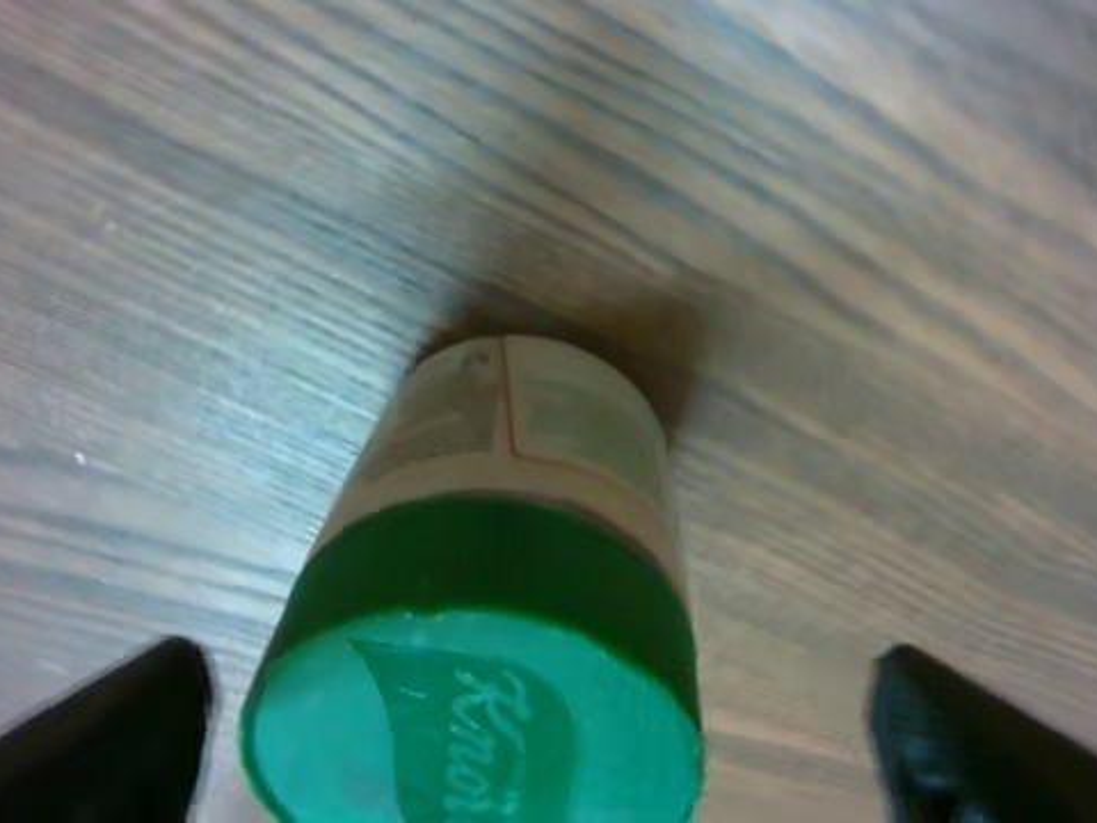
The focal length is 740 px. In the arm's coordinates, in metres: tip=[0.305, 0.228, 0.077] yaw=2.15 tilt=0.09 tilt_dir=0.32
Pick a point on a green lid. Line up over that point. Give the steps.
Green lid: at (478, 693)
Going straight down, the gripper lands at: (553, 681)
Error right in the image ≈ -0.009 m
Error up in the image ≈ 0.005 m
Image right, in the arm's axes = (cos(yaw), sin(yaw)) = (cos(2.15), sin(2.15)) = (-0.547, 0.837)
Image up, in the arm's axes = (-sin(yaw), cos(yaw)) = (-0.837, -0.547)
Move = error right * image right + error up * image up = -0.009 * (-0.547, 0.837) + 0.005 * (-0.837, -0.547) = (0.001, -0.010) m
Goal = tip + move = (0.305, 0.228) + (0.001, -0.010) = (0.306, 0.218) m
Length of the move = sqrt(0.001^2 + (-0.010)^2) = 0.010 m
Lined up before moving (within 0.02 m)? 0.010 < 0.02, so yes
